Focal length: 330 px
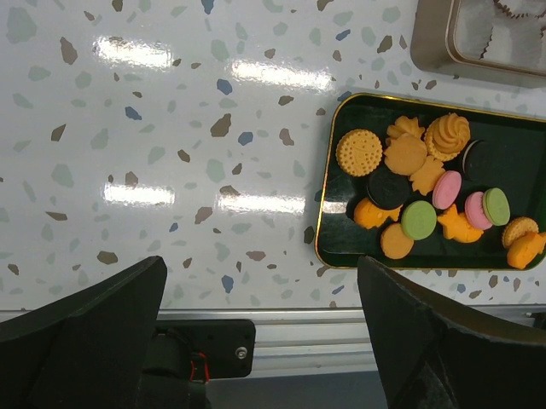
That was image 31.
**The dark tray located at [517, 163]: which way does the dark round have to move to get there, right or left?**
Right.

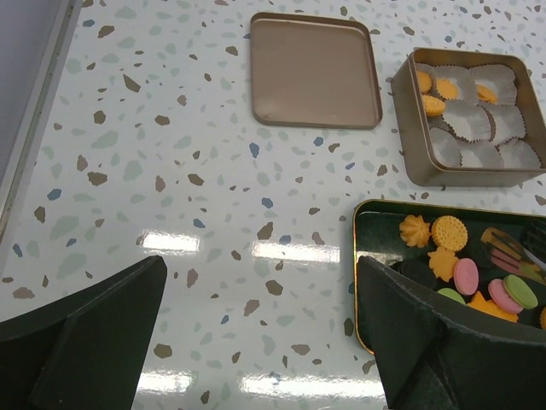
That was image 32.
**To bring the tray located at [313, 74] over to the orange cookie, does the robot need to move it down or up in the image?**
Down.

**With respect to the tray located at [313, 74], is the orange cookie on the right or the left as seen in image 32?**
Right.

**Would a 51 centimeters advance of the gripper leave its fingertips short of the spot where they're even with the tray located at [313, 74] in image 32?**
Nope.

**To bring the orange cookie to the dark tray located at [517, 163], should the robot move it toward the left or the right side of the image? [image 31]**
Right.

